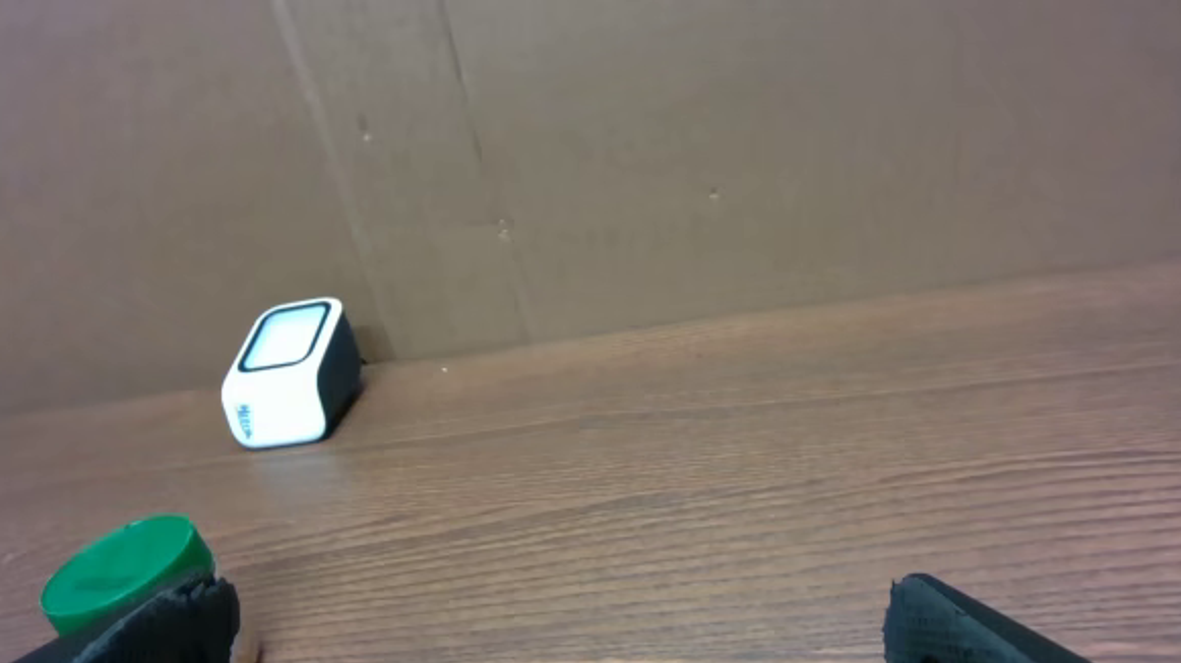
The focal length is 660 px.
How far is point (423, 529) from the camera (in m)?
0.423
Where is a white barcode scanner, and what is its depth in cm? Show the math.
Location: (291, 385)
Edge pixels: (223, 385), (360, 362)
Apparent size = √((360 − 223)² + (385 − 362)²) = 139 px
True size ≈ 11.8 cm
Distance from the camera = focal length × true size ÷ apparent size = 660 × 11.8 ÷ 139 = 56.0 cm
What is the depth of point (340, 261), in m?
0.654
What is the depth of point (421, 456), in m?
0.505
